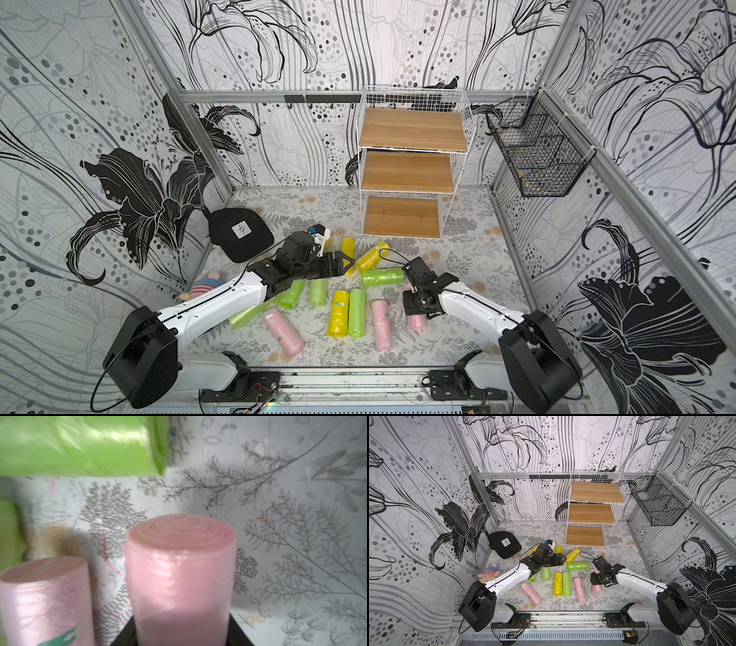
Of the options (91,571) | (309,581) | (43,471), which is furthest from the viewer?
(91,571)

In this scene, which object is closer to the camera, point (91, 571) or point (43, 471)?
point (43, 471)

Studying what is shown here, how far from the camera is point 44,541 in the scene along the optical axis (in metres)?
0.122

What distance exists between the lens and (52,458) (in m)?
0.067

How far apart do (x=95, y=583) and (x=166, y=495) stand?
0.344ft

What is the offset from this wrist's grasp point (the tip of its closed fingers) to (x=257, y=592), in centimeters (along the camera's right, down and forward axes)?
(6.1, -0.4, 1.0)

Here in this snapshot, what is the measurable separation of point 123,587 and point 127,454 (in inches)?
4.16

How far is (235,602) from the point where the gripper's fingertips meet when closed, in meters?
0.048

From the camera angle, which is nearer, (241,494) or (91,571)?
(241,494)

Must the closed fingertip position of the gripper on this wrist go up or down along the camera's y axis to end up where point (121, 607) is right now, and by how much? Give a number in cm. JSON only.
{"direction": "down", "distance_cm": 1.9}

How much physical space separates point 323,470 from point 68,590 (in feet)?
0.630

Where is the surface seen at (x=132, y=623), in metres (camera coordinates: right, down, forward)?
(-0.025, 0.045, 0.066)

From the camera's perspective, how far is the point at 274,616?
10.7 cm

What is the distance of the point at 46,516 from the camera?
116 millimetres

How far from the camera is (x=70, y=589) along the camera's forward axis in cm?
9.4

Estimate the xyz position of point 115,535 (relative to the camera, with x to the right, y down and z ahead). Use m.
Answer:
(-0.057, 0.004, 0.111)

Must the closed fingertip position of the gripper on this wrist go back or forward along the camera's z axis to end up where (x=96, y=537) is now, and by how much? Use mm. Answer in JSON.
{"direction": "forward", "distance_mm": 19}

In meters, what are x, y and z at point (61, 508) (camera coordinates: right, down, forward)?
(-0.106, -0.019, 0.113)

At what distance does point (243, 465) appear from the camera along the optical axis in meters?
0.089

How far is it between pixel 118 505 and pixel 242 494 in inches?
3.83

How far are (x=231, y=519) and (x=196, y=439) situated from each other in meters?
0.059

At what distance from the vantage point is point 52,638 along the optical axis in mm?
89

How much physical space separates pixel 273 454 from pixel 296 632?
0.434ft

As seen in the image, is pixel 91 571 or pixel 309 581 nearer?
pixel 309 581

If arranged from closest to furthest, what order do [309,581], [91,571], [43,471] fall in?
1. [43,471]
2. [309,581]
3. [91,571]

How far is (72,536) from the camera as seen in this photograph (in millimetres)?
117

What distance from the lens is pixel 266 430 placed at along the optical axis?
8.4 cm
